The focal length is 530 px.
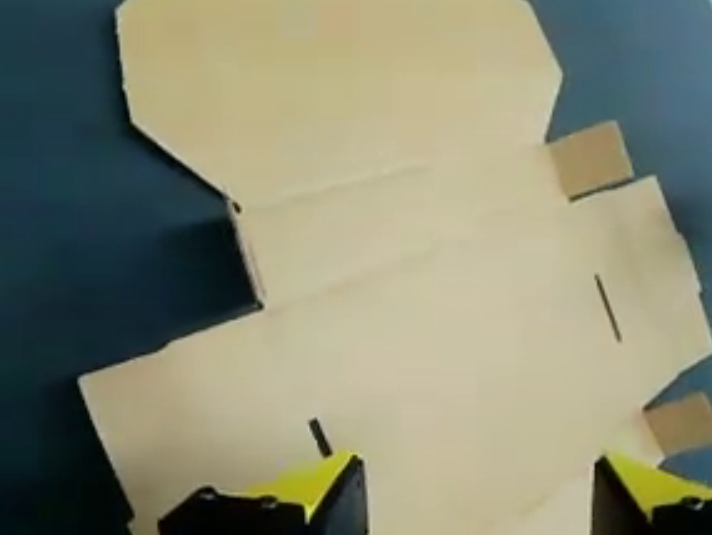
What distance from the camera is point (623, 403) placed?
0.277 m

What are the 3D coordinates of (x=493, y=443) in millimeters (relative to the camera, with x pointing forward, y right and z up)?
(233, 62, -84)

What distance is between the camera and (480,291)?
9.82 inches

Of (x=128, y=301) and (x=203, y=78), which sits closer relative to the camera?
(x=128, y=301)

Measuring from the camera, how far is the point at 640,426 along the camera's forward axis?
0.279m

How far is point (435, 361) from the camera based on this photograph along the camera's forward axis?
230mm

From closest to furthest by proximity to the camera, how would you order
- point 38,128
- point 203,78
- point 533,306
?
point 38,128, point 203,78, point 533,306

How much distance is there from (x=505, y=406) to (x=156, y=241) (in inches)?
6.83

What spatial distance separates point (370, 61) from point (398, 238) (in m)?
0.092

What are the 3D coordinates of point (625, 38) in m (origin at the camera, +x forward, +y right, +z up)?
(0.376, 0.220, 0.199)

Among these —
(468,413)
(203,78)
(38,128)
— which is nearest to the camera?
(38,128)

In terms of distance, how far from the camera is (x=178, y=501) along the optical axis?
16.3 cm

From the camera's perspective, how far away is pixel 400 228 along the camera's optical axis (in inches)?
9.34

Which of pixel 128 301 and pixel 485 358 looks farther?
pixel 485 358

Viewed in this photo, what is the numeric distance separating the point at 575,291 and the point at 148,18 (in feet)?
0.859

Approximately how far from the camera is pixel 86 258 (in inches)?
6.99

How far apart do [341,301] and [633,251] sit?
210 mm

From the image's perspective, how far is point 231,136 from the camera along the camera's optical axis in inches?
8.28

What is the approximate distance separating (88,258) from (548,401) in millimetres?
223

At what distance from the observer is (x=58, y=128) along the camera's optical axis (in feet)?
0.591

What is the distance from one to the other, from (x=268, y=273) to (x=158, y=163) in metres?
0.062

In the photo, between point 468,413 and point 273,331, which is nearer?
point 273,331

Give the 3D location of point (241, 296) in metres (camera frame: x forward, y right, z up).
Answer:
(0.201, -0.045, -0.011)
